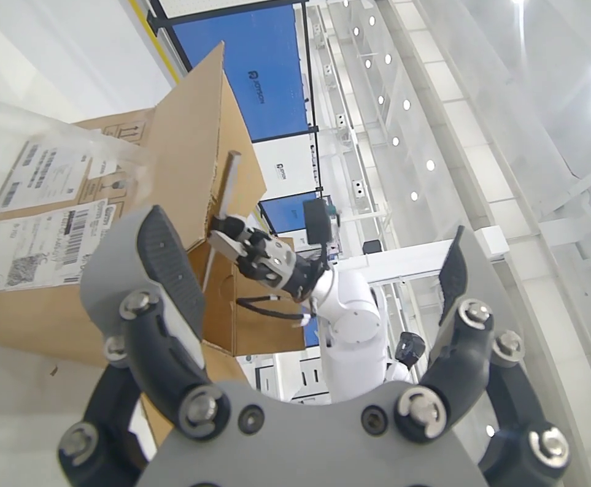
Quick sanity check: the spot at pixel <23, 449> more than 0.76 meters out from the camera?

no

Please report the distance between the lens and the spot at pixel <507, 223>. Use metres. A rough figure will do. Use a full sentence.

From where the picture was taken, the spot at pixel <507, 223> is about 4.3 meters away.

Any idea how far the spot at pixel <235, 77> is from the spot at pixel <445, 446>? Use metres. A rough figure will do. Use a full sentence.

The segment joining the spot at pixel <235, 77> and the spot at pixel <445, 446> has a length of 3.0 meters.

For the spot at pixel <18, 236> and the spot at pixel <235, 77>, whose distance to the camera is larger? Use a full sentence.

Out of the spot at pixel <18, 236> and the spot at pixel <235, 77>, the one further from the camera is the spot at pixel <235, 77>.

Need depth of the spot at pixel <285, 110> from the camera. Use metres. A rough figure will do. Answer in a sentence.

The distance between the camera and the spot at pixel <285, 110> comes out to 2.9 meters.

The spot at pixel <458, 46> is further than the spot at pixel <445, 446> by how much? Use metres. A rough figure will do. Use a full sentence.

Subtracting the depth of the spot at pixel <445, 446> from that of the spot at pixel <458, 46> gives 4.6 meters.

